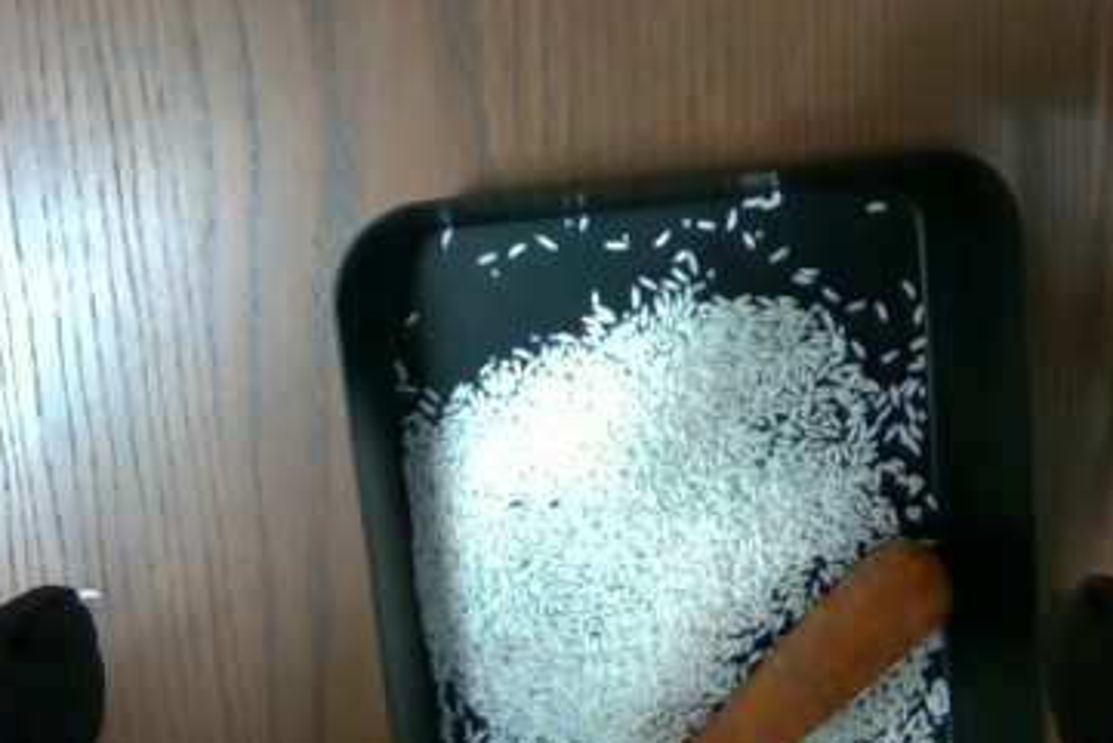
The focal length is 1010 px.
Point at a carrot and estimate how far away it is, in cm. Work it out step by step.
Pixel: (883, 605)
Edge pixels: (758, 670), (814, 727)
Apparent size = √((814 - 758)² + (727 - 670)²) = 80 px
Physical size ≈ 2.3 cm
Distance from the camera = focal length × physical size / apparent size = 1010 × 2.3 / 80 = 29.0 cm
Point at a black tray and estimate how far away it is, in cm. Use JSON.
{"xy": [951, 238], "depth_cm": 30.4}
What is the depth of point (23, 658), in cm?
8.3
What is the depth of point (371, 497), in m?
0.298
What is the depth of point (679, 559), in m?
0.314
